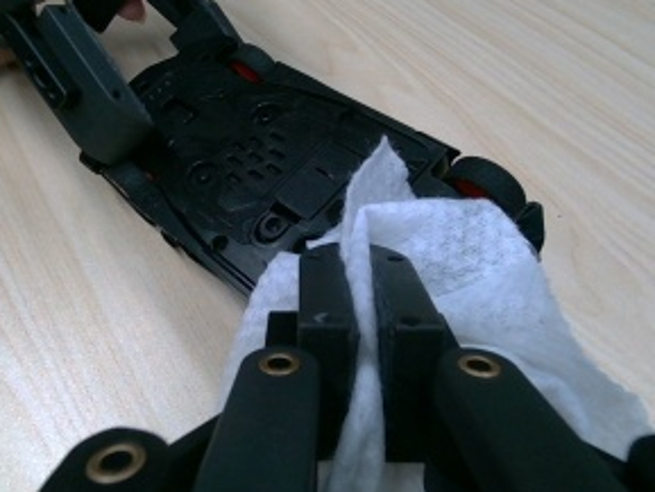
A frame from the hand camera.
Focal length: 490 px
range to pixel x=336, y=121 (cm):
15.3
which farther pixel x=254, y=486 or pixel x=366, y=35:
pixel x=366, y=35
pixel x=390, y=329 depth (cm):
7.3
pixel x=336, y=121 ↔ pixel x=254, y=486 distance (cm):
12.3
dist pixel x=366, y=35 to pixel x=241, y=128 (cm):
12.1
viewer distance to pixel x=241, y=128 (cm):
15.4
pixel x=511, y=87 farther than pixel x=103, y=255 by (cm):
6.6
